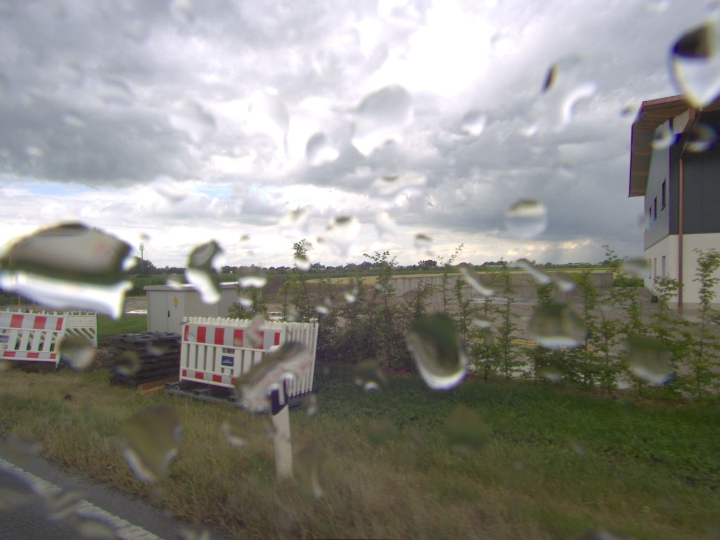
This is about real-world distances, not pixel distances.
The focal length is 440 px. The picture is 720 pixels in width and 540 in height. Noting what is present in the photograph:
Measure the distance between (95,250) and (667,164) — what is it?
2493 centimetres

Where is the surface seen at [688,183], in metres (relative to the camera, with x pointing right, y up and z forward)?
(13.61, 3.46, 18.80)

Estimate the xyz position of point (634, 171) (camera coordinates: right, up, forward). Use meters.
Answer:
(21.22, 7.34, 34.99)

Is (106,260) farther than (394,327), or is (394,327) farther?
(106,260)

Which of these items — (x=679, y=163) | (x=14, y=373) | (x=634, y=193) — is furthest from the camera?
(x=634, y=193)

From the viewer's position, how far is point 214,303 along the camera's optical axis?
1359 cm

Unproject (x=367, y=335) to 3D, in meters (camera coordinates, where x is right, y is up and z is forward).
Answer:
(0.13, -1.12, 7.80)

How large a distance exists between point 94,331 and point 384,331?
1259 cm

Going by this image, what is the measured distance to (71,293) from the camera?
40.9 metres

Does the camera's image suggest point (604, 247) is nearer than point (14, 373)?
Yes

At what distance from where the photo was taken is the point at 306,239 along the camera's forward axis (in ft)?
28.2

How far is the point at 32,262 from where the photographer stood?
20.5 m

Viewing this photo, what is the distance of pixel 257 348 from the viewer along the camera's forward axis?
20.9ft

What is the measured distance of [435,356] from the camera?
7.01 meters

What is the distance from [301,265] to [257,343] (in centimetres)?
249

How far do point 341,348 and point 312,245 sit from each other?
6.84 feet

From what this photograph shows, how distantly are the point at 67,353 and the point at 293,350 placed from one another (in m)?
6.04

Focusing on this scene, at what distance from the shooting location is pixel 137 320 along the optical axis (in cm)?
1855

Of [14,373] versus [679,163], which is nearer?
[14,373]

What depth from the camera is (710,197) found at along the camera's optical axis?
18392mm

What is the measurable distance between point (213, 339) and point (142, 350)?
1518 mm

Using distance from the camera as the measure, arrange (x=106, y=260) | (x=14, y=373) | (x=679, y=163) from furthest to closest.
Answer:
(x=679, y=163), (x=106, y=260), (x=14, y=373)

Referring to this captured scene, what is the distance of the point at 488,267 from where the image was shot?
6752 millimetres
